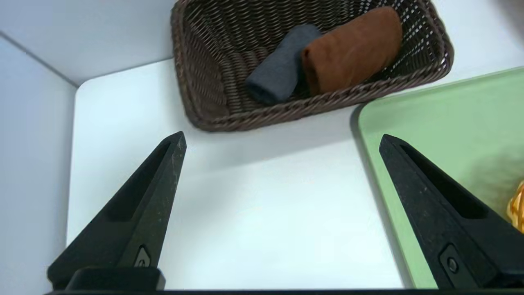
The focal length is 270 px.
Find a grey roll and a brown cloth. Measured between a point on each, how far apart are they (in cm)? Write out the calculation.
Grey roll: at (278, 76), depth ≈ 33.5 cm
Brown cloth: at (352, 51), depth ≈ 30.5 cm
Offset across the image ≈ 8.7 cm
Depth offset = 33.5 − 30.5 = 3.0 cm
Straight-line distance = √(offset across the image² + depth offset²) = √(8.7² + 3.0²) = 9.2 cm
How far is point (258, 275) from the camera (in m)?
0.32
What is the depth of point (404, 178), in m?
0.10
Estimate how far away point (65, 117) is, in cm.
42.0
